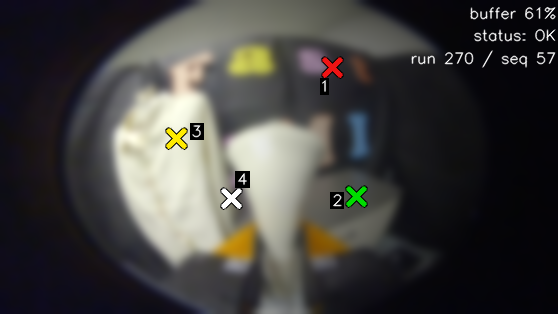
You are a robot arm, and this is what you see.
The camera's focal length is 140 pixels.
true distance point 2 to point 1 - 31.5 inches
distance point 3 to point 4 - 8.7 inches
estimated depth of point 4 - 13.9 inches
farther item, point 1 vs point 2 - point 1
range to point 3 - 9.7 inches
